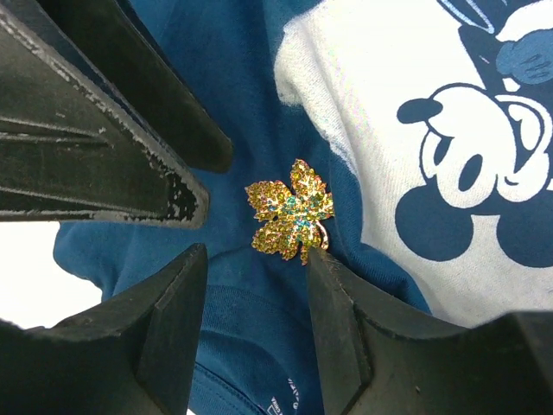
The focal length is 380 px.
Let me check the distance from the surface at column 240, row 41 to the surface at column 286, row 339. (in centimetres) -> 13.1 centimeters
Let me check the distance from the surface at column 338, row 116 to the surface at column 459, row 252. (in centimetres) -> 6.8 centimeters
Let me check the distance from the surface at column 158, row 94 to the surface at column 131, row 261. (in centimetres) -> 9.6 centimeters
Between the surface at column 338, row 116 and the surface at column 131, row 261, what's closest to the camera? -> the surface at column 338, row 116
